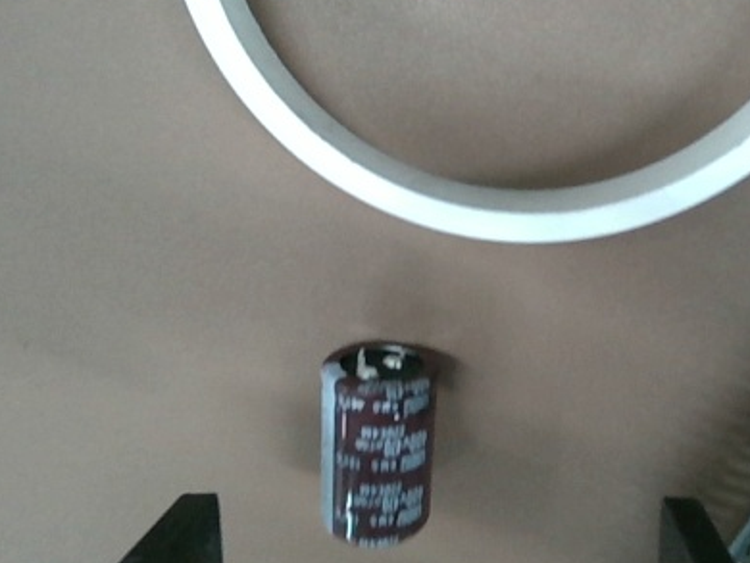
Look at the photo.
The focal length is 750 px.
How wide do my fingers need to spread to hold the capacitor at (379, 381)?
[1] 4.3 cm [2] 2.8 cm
2
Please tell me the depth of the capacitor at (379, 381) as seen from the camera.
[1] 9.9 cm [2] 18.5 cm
2
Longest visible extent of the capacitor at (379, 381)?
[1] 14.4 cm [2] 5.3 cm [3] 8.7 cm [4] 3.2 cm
2
